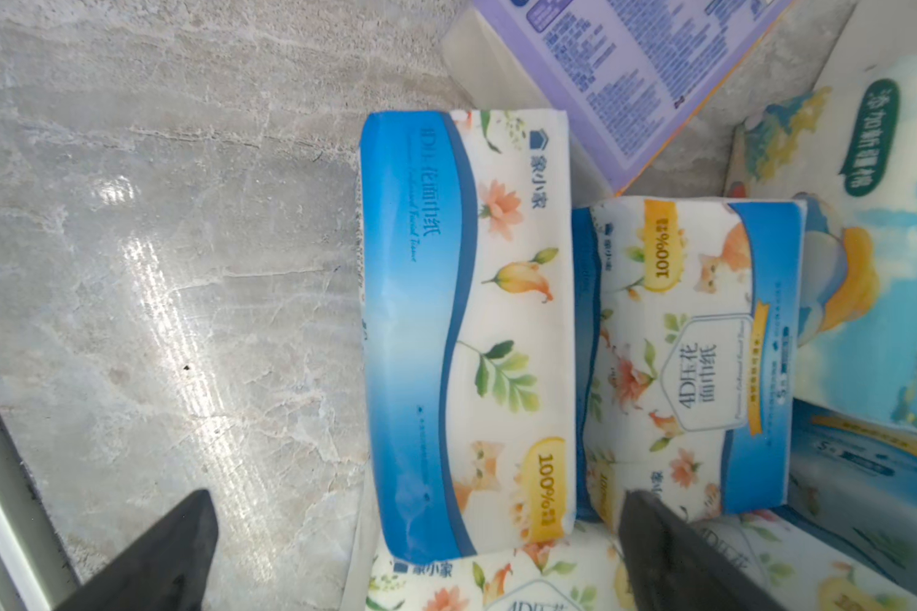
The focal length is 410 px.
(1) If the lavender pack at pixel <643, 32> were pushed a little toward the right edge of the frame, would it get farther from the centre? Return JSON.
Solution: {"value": "yes"}
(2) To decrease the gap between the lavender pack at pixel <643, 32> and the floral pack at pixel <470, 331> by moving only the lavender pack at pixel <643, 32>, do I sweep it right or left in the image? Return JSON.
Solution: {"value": "left"}
